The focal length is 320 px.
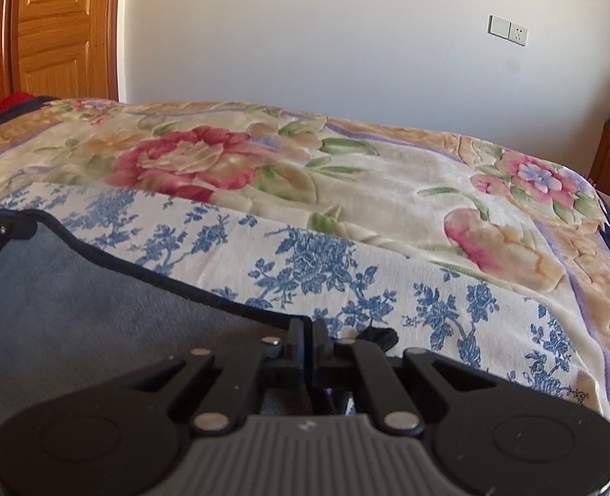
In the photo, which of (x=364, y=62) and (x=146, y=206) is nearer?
(x=146, y=206)

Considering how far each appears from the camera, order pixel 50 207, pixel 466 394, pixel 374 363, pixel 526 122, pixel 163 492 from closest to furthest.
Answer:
1. pixel 163 492
2. pixel 466 394
3. pixel 374 363
4. pixel 50 207
5. pixel 526 122

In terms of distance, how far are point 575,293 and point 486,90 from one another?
3.846 ft

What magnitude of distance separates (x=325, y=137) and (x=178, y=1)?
1392 millimetres

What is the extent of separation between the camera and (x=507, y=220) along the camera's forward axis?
0.389 m

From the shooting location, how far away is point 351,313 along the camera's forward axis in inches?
8.33

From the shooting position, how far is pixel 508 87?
1.036 meters

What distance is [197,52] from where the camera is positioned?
4.385ft

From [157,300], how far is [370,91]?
132.5cm

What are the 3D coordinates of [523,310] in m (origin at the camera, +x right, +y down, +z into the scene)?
(0.181, 0.052, 0.221)

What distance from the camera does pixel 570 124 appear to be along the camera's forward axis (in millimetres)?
998

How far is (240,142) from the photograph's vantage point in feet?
1.729

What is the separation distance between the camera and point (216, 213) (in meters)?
0.289

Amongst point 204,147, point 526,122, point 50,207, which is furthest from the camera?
point 526,122

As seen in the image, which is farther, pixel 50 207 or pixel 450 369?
pixel 50 207

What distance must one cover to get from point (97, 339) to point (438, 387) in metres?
0.182

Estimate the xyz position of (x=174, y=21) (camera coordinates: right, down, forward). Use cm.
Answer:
(-67.2, -116.0, 125.5)

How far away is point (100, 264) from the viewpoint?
213mm

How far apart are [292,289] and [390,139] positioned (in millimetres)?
441

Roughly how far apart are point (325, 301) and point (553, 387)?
0.588 feet

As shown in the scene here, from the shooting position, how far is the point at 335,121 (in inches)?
24.17

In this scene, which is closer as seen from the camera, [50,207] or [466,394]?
[466,394]

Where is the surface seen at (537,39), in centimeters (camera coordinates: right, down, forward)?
(96.0, -86.9, 86.4)
